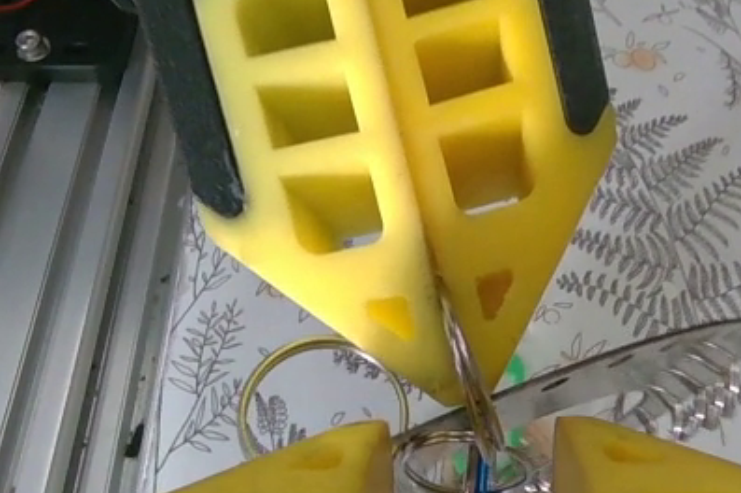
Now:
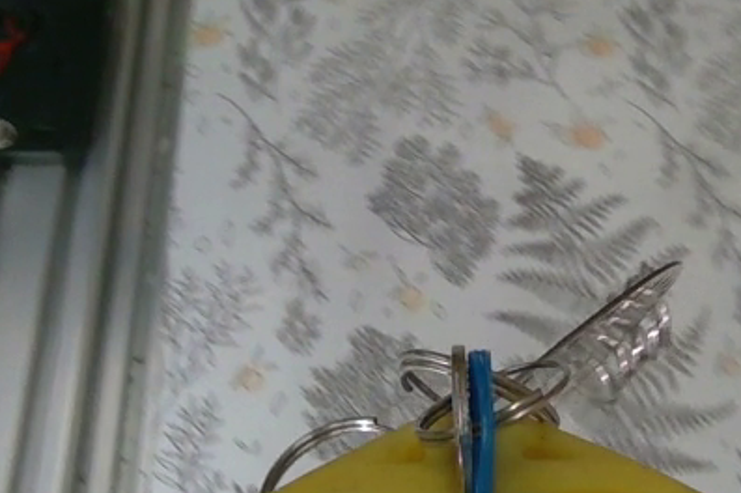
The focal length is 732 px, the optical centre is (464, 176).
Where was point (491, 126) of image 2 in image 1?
hidden
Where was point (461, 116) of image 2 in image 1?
hidden
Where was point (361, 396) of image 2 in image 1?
hidden
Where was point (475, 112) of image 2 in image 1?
hidden
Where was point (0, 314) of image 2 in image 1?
[24, 219]
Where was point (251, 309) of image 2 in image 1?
hidden
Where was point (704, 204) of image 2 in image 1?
out of view
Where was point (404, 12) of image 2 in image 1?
out of view
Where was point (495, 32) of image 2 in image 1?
out of view
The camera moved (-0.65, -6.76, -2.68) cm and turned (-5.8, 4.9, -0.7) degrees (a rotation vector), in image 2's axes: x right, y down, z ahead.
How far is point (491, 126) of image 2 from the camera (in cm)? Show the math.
Match in image 1: hidden, so can't triangulate
Estimated depth ≈ 35.9 cm
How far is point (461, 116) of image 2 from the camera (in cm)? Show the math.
Match in image 1: hidden, so can't triangulate
Estimated depth ≈ 35.9 cm
